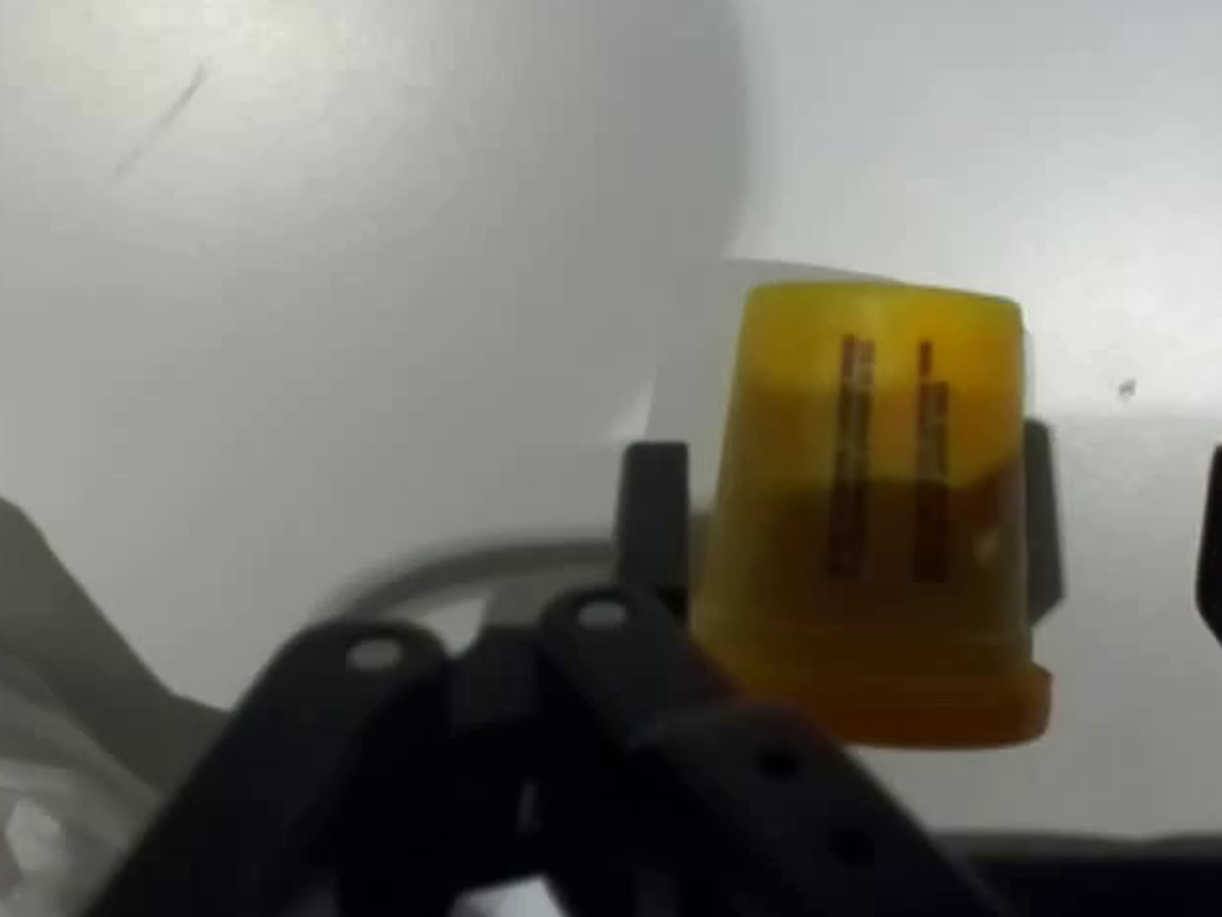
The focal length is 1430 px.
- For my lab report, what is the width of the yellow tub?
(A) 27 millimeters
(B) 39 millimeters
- B
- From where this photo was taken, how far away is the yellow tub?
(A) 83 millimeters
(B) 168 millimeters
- B
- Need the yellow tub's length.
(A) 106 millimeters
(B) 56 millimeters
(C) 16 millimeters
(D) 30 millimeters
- B
